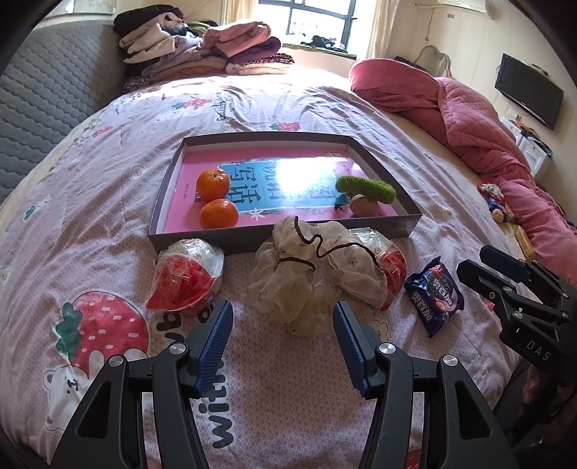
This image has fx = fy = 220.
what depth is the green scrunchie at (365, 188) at Close to 229mm.
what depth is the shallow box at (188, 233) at Close to 180mm.
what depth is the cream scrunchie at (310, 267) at Close to 138mm.
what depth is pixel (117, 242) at Close to 201mm.
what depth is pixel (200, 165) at Close to 305mm.
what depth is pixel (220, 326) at Close to 95mm.
